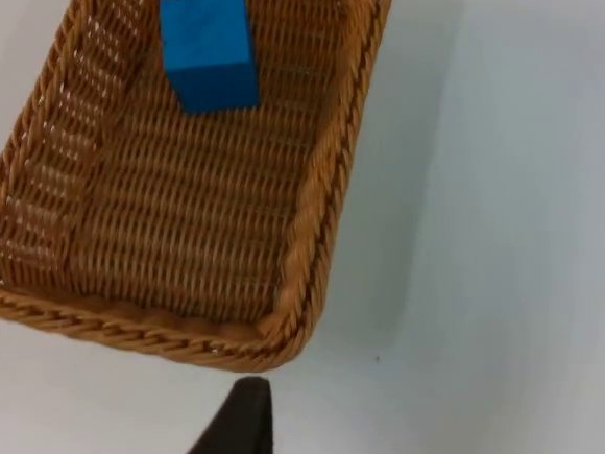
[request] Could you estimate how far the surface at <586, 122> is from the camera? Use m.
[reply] Maybe 0.421 m.
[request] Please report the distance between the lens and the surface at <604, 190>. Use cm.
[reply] Roughly 40.4 cm.
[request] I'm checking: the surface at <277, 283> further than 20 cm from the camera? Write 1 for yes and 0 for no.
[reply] 1
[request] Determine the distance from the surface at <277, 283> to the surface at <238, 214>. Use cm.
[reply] Close to 5.0 cm.
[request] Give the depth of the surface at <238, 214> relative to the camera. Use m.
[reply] The camera is 0.393 m from the surface at <238, 214>.
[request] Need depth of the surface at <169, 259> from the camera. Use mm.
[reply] Roughly 382 mm from the viewpoint.
